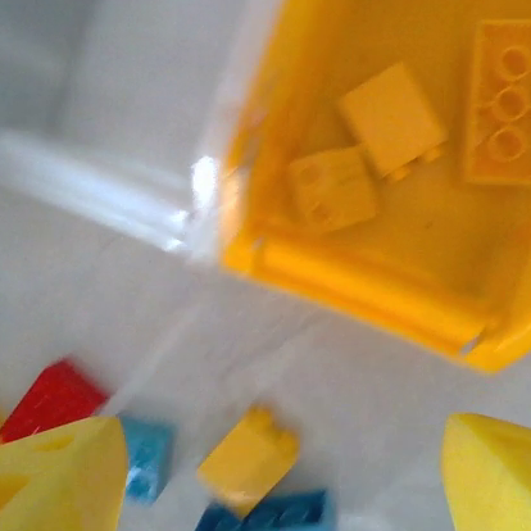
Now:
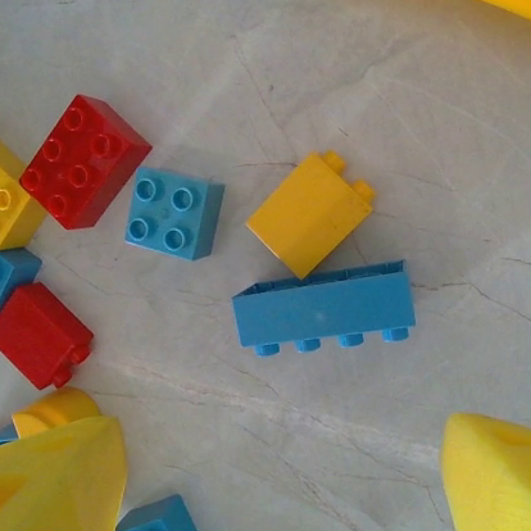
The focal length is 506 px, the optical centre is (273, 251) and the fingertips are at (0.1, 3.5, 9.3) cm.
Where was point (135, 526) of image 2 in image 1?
out of view
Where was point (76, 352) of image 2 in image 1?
out of view
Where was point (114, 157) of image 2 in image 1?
[79, 408]
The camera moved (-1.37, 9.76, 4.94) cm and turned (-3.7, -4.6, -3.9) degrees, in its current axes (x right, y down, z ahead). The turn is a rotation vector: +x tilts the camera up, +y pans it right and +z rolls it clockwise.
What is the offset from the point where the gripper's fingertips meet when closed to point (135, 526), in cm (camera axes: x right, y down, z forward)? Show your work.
In image 1: out of view, so can't triangulate
Depth by eye ≈ 22.1 cm
Right of the camera = (x - centre x) * depth / focal length = (135 - 273) * 22.1 / 506 = -6.0 cm
Down from the camera = (y - centre y) * depth / focal length = (526 - 251) * 22.1 / 506 = 12.0 cm
Offset = (right, down, depth) - fingertips = (-6.0, 12.0, 22.1) - (0.1, 3.5, 9.3) = (-6.1, 8.5, 12.8) cm
Between the fingers? no
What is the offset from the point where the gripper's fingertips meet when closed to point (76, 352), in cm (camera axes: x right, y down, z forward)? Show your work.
In image 1: out of view, so can't triangulate
Depth by eye ≈ 22.7 cm
Right of the camera = (x - centre x) * depth / focal length = (76 - 273) * 22.7 / 506 = -8.8 cm
Down from the camera = (y - centre y) * depth / focal length = (352 - 251) * 22.7 / 506 = 4.5 cm
Offset = (right, down, depth) - fingertips = (-8.8, 4.5, 22.7) - (0.1, 3.5, 9.3) = (-8.9, 1.0, 13.4) cm
Between the fingers? no
